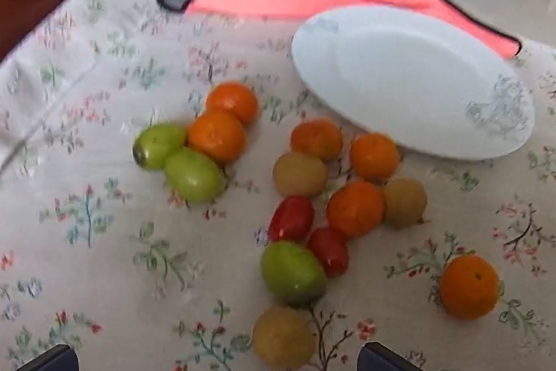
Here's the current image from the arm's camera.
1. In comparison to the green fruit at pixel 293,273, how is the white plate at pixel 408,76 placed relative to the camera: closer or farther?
farther
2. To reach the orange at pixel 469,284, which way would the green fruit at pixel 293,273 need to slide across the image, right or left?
right
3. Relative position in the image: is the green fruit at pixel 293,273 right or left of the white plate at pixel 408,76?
left
